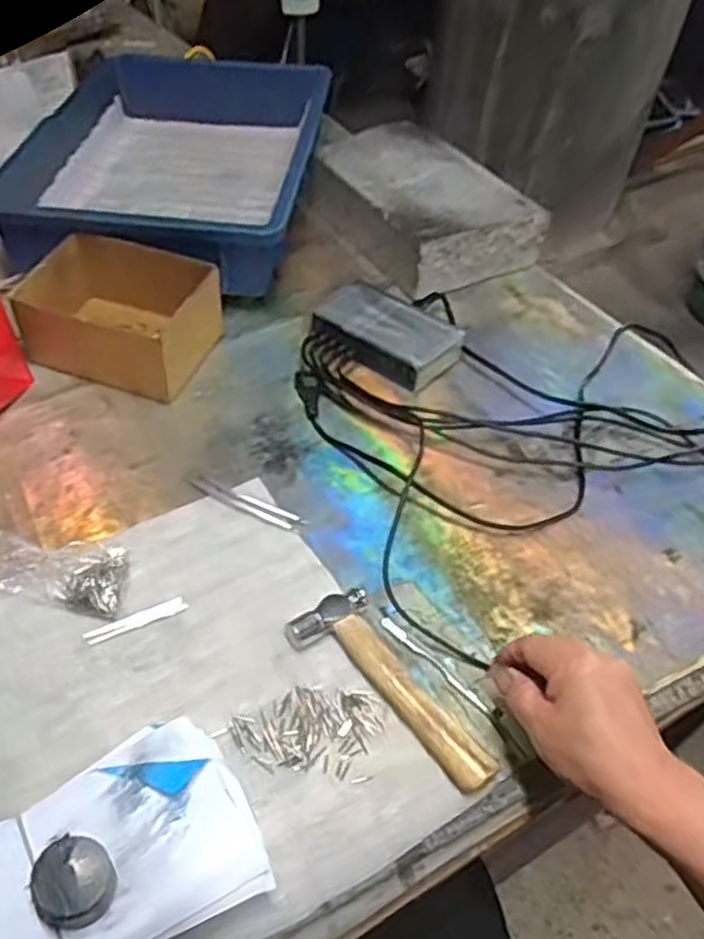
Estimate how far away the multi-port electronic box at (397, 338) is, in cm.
68.7
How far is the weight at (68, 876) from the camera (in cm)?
36.9
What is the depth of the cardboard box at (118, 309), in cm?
66.9
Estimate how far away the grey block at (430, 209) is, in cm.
80.8
